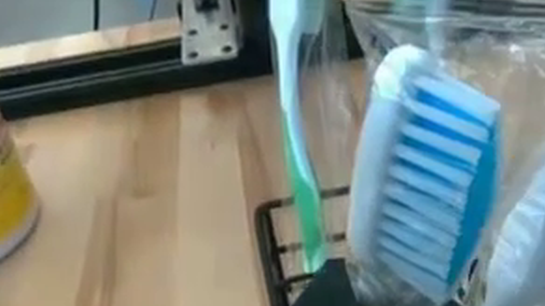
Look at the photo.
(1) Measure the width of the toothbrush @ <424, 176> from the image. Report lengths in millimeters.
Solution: Approximately 19 mm
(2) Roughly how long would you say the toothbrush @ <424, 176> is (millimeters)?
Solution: Approximately 29 mm
